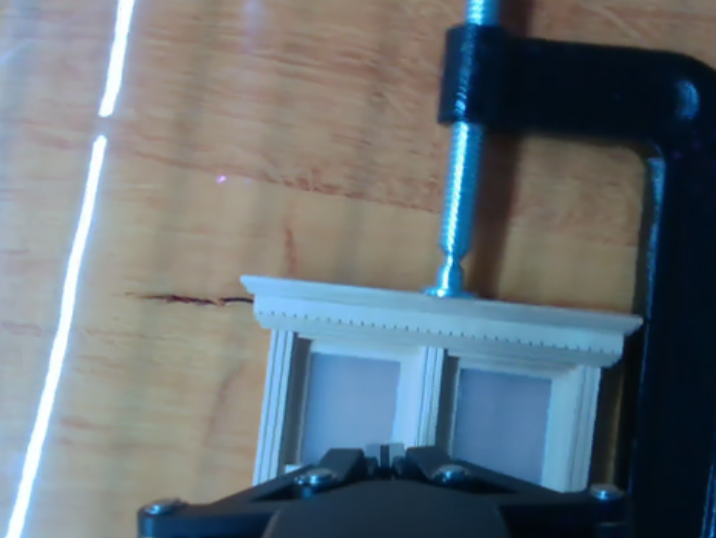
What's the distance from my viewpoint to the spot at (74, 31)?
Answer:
12.4 inches.
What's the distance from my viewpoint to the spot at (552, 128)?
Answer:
11.0 inches.
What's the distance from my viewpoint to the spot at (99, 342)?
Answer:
12.4 inches.
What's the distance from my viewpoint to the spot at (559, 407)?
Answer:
11.3 inches.
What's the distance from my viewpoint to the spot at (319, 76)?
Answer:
12.0 inches.
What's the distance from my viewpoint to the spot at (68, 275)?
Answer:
12.4 inches.
